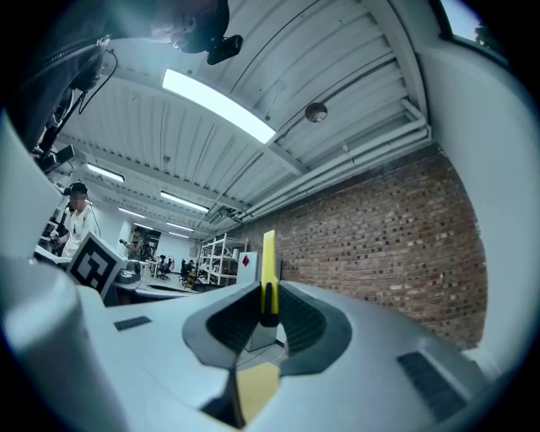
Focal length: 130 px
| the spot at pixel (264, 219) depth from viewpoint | 113 in |
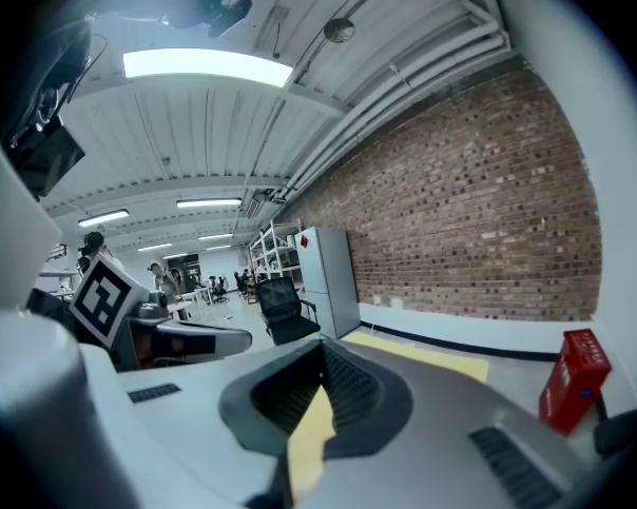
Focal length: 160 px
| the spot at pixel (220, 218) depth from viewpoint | 148 in |
